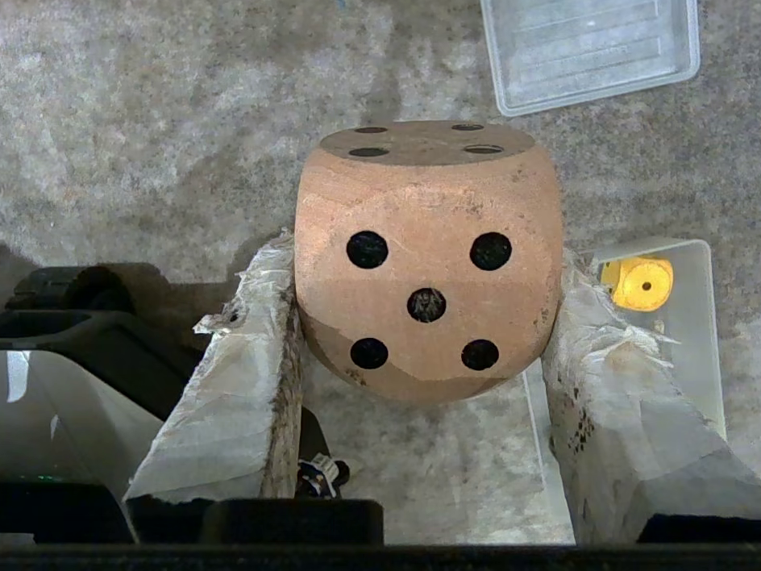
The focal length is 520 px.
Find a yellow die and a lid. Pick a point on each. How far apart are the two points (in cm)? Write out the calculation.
Yellow die: at (637, 284), depth ≈ 48.0 cm
Lid: at (587, 43), depth ≈ 47.8 cm
Difference in the image plane ≈ 23.0 cm
Depth difference = 48.0 − 47.8 = 0.2 cm
Straight-line distance = √(difference in the image plane² + depth difference²) = √(23.0² + 0.2²) = 23.0 cm
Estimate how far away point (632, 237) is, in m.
0.52
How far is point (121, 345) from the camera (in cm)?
35.9
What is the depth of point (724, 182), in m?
0.50
